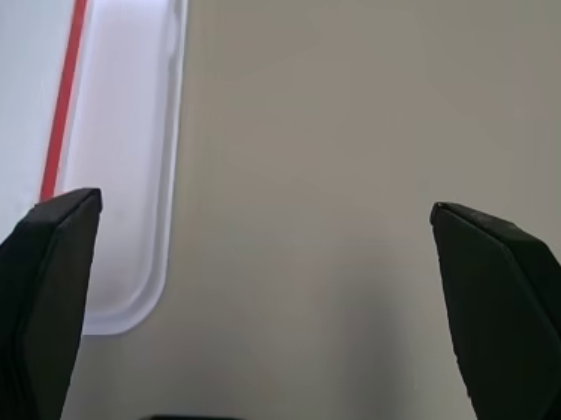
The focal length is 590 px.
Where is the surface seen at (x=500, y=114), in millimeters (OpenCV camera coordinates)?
(70, -31, 195)

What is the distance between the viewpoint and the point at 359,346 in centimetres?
16.3

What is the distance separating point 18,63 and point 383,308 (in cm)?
15.0

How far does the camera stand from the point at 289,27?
8.21 inches

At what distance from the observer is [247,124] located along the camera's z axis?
191 millimetres

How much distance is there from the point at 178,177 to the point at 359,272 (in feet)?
0.204

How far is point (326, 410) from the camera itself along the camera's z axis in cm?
15.5

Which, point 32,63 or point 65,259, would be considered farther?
point 32,63

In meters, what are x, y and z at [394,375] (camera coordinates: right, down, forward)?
(0.030, 0.044, 0.159)

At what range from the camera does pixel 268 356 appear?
16.0cm

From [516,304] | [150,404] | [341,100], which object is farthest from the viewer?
[341,100]

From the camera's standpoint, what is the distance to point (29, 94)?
196 millimetres

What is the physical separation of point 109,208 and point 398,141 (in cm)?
9.2

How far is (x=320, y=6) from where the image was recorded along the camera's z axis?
0.213 m

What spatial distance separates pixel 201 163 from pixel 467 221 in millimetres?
96

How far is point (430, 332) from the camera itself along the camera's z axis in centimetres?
16.5

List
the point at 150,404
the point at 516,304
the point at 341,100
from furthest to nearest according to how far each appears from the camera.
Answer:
the point at 341,100 → the point at 150,404 → the point at 516,304

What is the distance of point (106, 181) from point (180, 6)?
0.070 metres

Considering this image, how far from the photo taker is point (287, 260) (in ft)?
0.565

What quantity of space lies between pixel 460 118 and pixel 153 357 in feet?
0.396

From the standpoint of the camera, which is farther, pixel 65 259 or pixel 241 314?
pixel 241 314

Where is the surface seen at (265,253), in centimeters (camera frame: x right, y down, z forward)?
(-0.5, 1.3, 17.3)

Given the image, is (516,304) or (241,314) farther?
(241,314)
